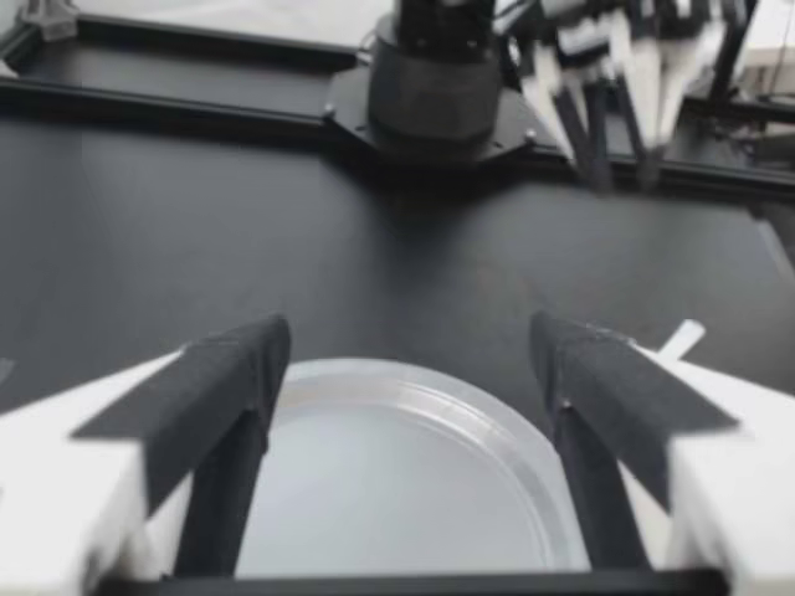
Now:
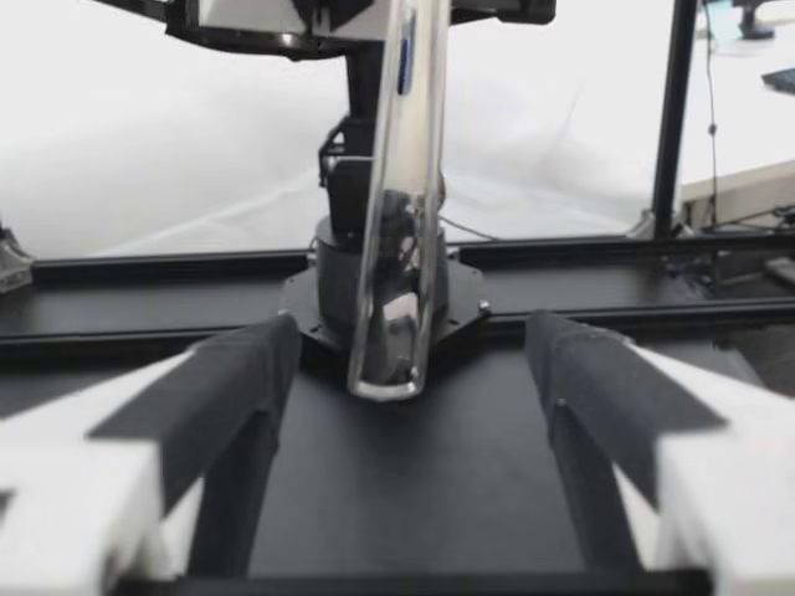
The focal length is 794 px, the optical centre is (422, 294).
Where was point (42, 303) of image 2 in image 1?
[84, 57]
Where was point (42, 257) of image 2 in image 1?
[88, 11]
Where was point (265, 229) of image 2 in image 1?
[314, 20]
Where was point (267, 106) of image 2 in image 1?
out of view
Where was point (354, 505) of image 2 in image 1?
[379, 299]
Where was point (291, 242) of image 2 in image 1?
[340, 39]
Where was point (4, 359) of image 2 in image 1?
[46, 106]
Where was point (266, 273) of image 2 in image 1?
[312, 66]
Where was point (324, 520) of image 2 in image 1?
[350, 307]
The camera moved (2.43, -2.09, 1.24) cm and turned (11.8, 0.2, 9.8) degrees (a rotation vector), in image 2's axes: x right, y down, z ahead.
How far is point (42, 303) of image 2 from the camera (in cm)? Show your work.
Same point in image 1: (84, 57)
Lens distortion: small
Without the rotation = (84, 57) rotated by (-11.8, -0.2, -9.8) degrees = (71, 285)
Shift in x = 71 - 42 = 29 px
Pixels from centre = 71 - 422 = -351 px
Depth = (focal length · move right - pixels from centre · move ahead) / shift = (794 · 2.43 - (-351) · 1.24) / 29 = (1929.42 - (-435.24)) / 29 = 2364.66 / 29 = 81.5 cm
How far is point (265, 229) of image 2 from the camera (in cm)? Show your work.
Same point in image 1: (314, 20)
Lens distortion: small
Without the rotation = (314, 20) rotated by (-11.8, -0.2, -9.8) degrees = (287, 214)
Shift in x = 287 - 265 = 22 px
Pixels from centre = 287 - 422 = -135 px
Depth = (focal length · move right - pixels from centre · move ahead) / shift = (794 · 2.43 - (-135) · 1.24) / 22 = (1929.42 - (-167.4)) / 22 = 2096.82 / 22 = 95.3 cm
